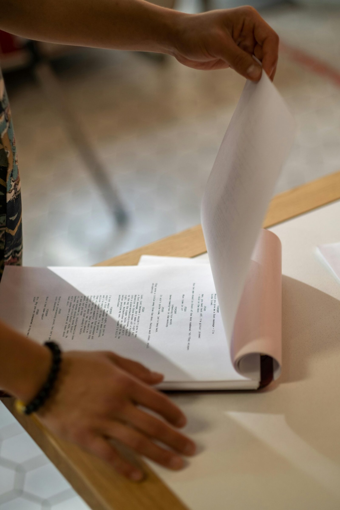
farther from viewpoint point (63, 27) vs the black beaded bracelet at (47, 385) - point (63, 27)
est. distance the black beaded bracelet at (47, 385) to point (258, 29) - 425 millimeters
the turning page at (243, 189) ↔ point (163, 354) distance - 182 millimeters
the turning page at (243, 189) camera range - 695 millimeters
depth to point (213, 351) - 723 millimeters
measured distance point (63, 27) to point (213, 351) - 430 millimeters
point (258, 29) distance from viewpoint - 764 millimeters
